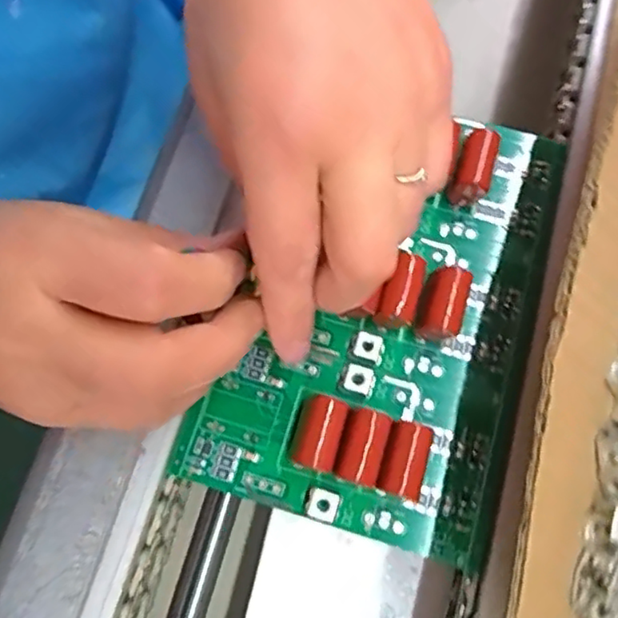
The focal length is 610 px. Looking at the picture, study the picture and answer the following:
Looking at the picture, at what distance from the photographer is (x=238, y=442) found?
241 mm

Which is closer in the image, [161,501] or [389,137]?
[389,137]

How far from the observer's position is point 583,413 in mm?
198

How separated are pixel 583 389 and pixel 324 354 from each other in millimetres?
97

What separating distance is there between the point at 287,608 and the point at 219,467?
0.083 meters

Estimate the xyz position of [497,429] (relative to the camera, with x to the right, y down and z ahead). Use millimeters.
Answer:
(74, 47, 240)

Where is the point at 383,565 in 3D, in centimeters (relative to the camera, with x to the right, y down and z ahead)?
(3.3, 11.4, 27.5)

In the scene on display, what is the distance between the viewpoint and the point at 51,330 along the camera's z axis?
0.547 ft

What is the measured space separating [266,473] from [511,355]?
0.108 metres

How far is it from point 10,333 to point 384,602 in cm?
19.7

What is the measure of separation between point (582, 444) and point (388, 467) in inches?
2.52

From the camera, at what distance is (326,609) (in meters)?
0.273

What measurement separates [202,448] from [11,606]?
0.083m

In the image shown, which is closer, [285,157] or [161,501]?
[285,157]

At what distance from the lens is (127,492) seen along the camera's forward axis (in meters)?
0.230

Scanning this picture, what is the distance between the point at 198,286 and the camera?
0.174 meters

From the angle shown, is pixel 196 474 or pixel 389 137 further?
pixel 196 474

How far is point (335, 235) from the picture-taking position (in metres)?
0.177

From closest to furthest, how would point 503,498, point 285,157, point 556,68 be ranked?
point 285,157 → point 503,498 → point 556,68

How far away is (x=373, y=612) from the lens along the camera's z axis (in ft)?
0.888

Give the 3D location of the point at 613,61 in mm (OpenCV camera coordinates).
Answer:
(137, -111, 272)

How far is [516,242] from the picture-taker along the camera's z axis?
0.863 ft

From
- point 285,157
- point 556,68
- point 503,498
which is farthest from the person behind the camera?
point 556,68
